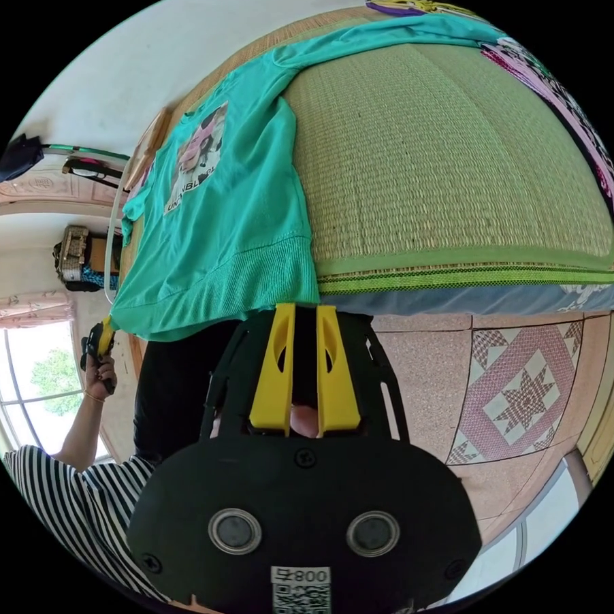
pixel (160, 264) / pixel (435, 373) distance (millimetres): 1022
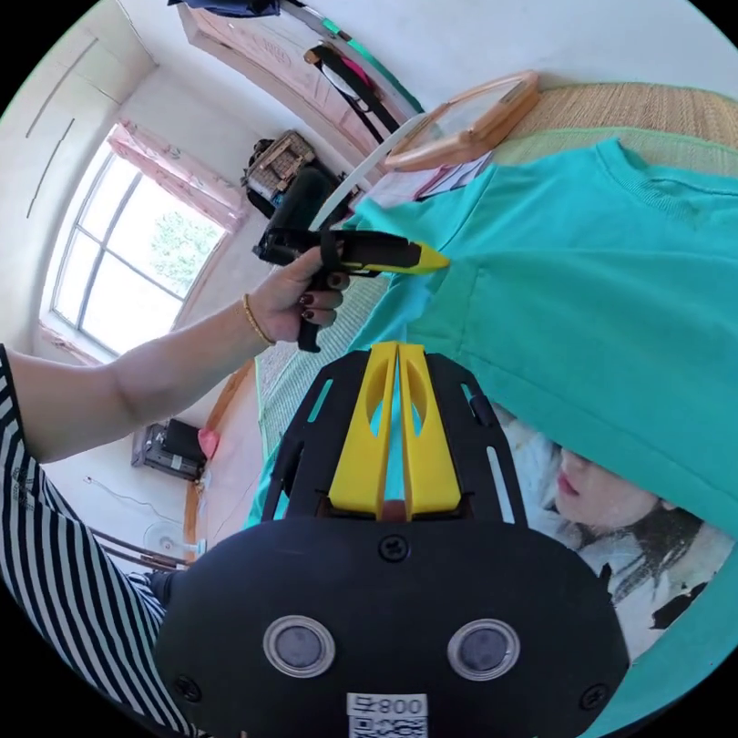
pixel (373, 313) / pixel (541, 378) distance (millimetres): 251
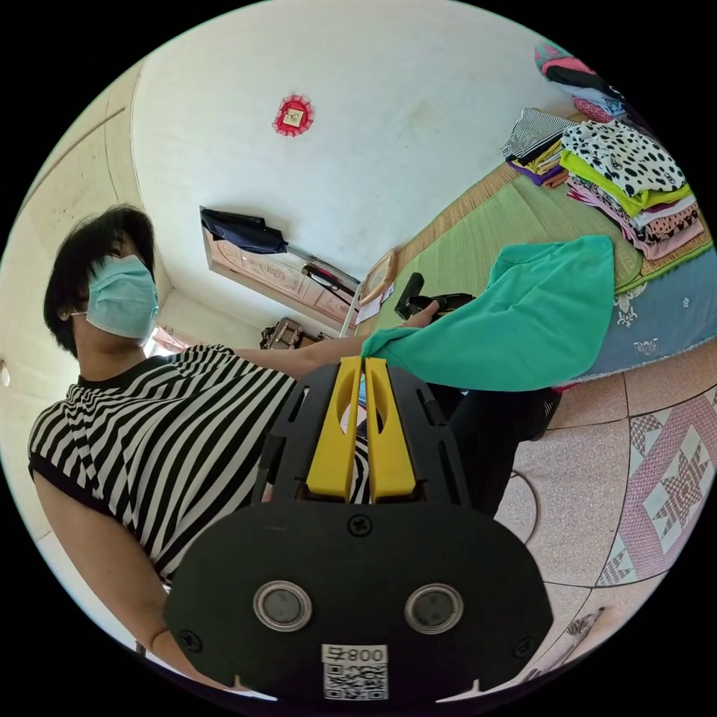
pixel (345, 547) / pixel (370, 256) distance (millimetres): 1939
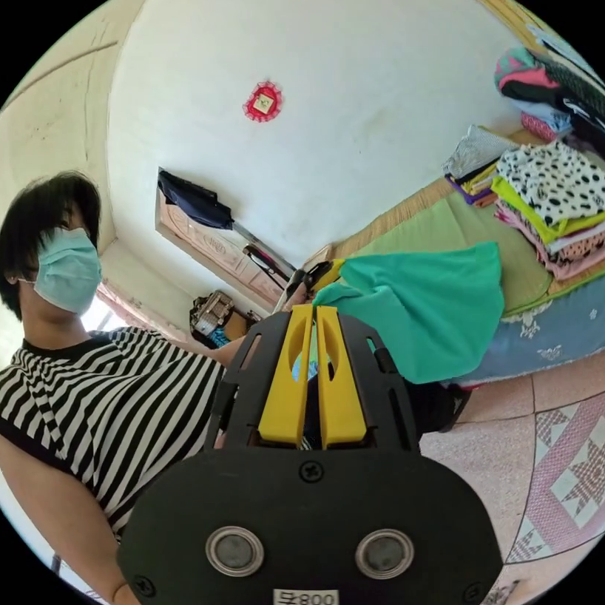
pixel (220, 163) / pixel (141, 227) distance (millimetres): 2140
